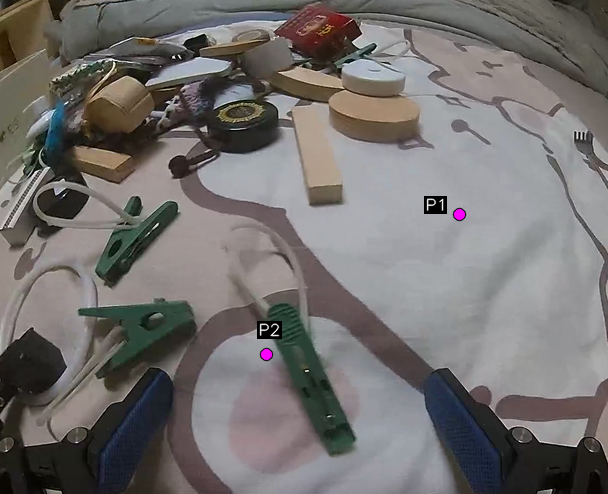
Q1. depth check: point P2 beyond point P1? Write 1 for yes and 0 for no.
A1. 0

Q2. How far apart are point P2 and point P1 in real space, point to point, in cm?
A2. ~11.9cm

